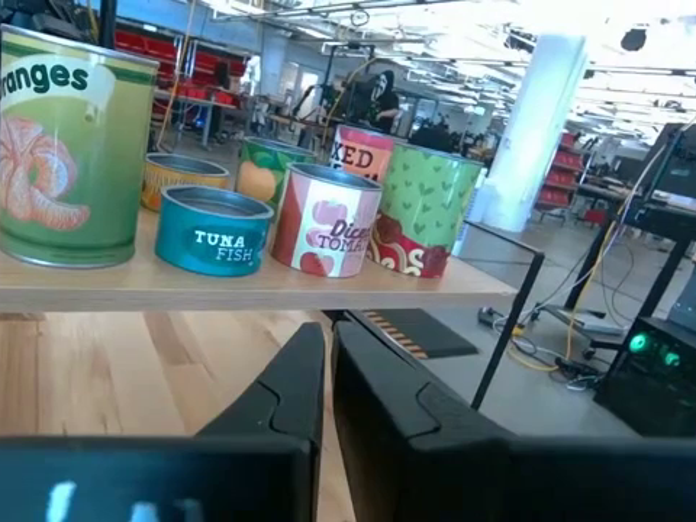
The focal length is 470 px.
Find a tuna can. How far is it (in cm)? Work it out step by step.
Position in the image: (215, 229)
Edge pixels: (158, 223), (267, 239)
Size in pixels = √((267 − 158)² + (239 − 223)²) = 110 px
True size ≈ 6.5 cm
Depth = focal length × true size ÷ size in pixels = 470 × 6.5 ÷ 110 = 27.8 cm
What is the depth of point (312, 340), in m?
0.092
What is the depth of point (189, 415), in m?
0.388
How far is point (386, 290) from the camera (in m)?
0.312
